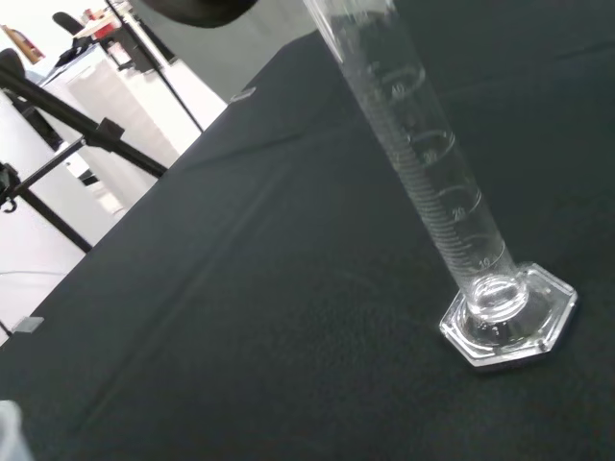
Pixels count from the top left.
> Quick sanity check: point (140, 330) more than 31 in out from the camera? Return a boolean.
False
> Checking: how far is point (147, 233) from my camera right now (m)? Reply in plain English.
Point (147, 233) appears at a camera distance of 0.627 m.
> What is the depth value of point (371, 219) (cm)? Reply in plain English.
The estimated depth of point (371, 219) from the camera is 41.8 cm.
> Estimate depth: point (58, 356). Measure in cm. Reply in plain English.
Point (58, 356) lies at roughly 51.1 cm from the camera.
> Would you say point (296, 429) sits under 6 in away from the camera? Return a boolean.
False
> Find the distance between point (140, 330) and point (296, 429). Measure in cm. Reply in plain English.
As the crow flies, point (140, 330) to point (296, 429) is 21.0 cm.
